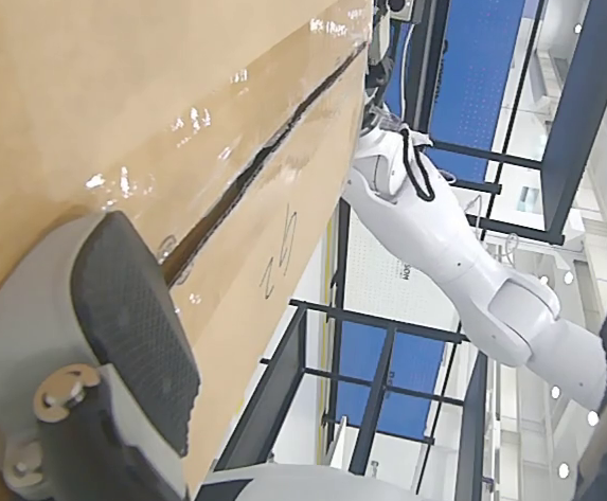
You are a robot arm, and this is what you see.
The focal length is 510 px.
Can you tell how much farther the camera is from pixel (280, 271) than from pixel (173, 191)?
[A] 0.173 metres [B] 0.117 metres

[B]

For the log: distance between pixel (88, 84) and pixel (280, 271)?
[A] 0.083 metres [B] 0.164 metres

[B]

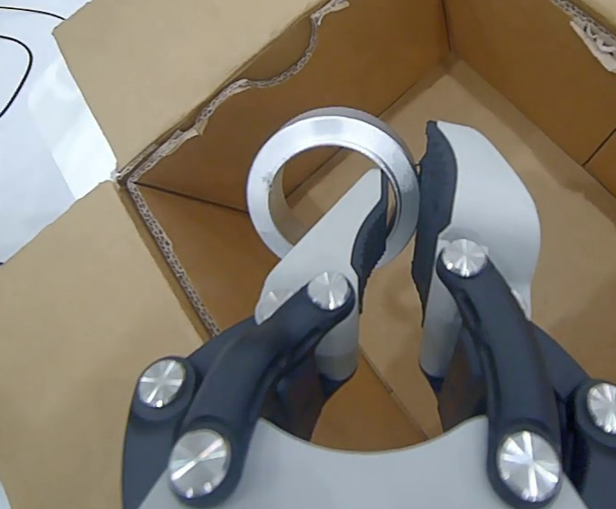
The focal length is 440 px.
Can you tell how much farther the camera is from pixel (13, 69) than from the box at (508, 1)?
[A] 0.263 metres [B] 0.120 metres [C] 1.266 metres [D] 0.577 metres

[C]

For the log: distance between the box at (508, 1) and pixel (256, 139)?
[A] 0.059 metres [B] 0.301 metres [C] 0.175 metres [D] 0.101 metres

[C]

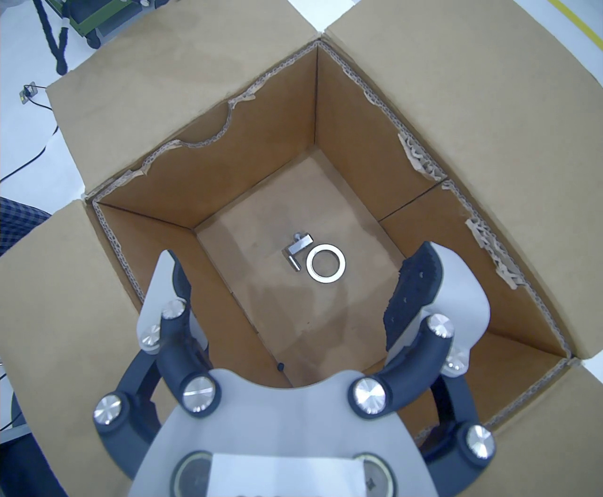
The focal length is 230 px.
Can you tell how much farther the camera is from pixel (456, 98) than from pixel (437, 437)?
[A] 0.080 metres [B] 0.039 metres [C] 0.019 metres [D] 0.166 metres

[A]

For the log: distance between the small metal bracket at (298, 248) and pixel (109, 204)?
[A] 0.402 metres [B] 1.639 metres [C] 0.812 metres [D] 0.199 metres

[D]

